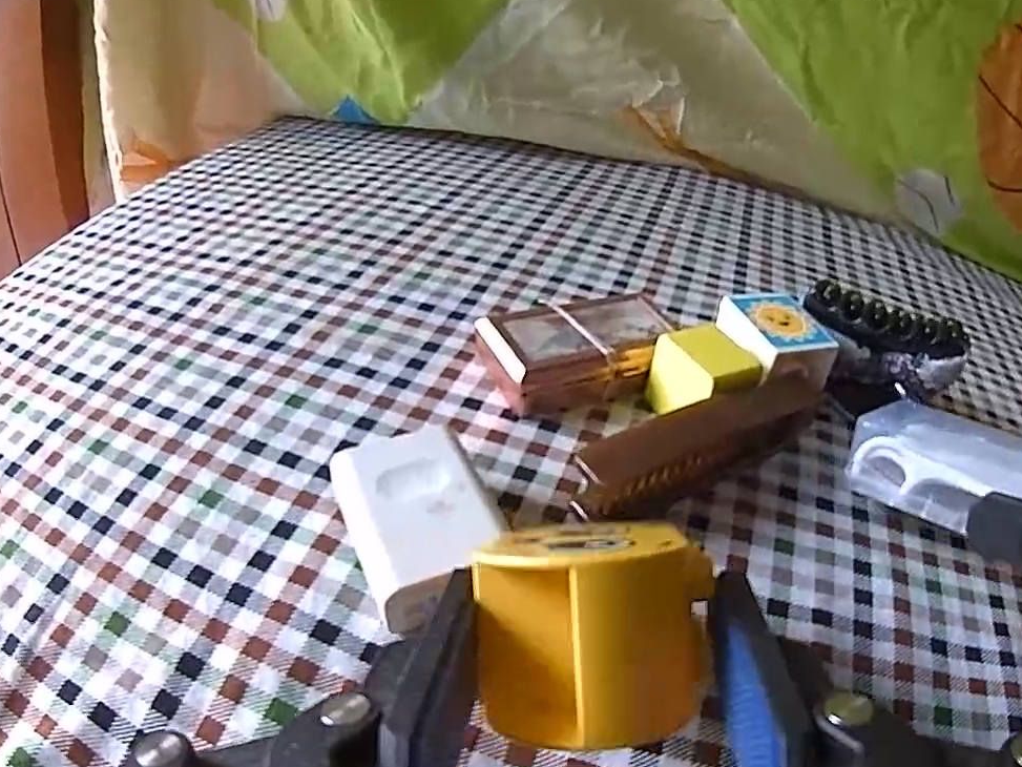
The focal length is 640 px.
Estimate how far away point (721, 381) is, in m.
0.205
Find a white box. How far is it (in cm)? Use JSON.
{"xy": [414, 505], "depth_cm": 15.3}
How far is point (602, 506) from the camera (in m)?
0.181
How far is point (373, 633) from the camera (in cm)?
14.6
